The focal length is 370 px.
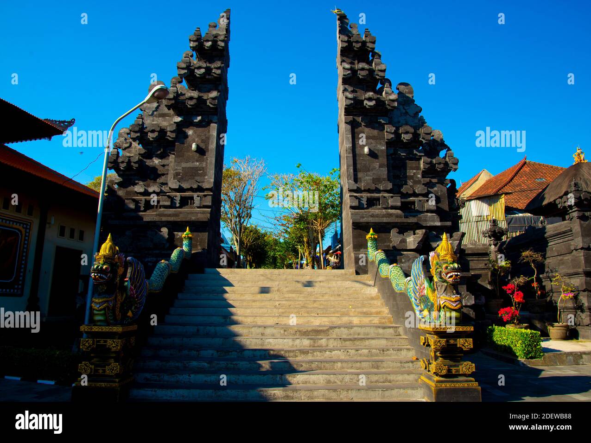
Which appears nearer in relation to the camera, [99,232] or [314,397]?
[314,397]

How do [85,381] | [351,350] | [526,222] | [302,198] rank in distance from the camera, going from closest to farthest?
[85,381] → [351,350] → [526,222] → [302,198]

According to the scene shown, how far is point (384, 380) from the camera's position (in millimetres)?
6931

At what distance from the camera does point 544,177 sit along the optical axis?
30677mm

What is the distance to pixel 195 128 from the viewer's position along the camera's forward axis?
16.1 meters

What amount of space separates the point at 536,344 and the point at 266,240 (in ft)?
118

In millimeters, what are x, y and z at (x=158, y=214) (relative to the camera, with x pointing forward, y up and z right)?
(14790, 287, -5460)

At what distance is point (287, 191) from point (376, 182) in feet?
62.3

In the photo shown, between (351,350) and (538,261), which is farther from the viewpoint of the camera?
(538,261)

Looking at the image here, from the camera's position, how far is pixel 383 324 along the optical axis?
353 inches

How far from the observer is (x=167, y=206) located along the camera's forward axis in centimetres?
1492

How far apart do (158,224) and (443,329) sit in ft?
38.5

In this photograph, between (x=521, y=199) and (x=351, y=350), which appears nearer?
(x=351, y=350)

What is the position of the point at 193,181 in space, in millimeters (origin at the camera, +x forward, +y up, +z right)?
(15079, 1608, -4135)

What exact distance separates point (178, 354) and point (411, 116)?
555 inches

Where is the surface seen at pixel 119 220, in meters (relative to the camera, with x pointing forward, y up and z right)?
(15.09, 0.05, -7.16)

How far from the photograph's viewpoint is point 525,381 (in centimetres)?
804

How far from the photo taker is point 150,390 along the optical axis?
6603mm

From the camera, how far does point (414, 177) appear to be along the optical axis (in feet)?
52.6

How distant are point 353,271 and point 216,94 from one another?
9.60m

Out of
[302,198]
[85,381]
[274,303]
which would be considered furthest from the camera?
[302,198]

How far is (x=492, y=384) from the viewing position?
7.69m
